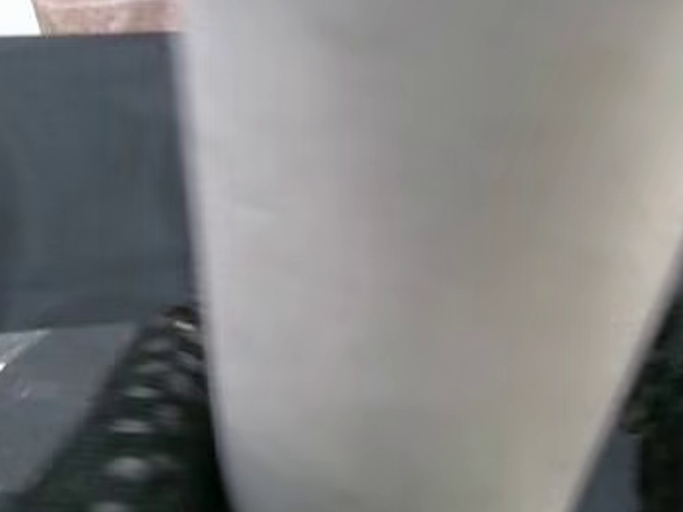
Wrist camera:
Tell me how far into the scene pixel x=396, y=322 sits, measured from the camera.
Around 0.054 m.
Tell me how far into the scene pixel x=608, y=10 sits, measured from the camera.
Around 0.047 m.
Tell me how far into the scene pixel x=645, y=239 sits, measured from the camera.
Around 0.057 m.
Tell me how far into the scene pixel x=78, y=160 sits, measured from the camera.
Around 0.341 m.
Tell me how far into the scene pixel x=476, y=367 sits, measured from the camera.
Around 0.055 m.
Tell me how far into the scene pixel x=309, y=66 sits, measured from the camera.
Around 0.052 m.
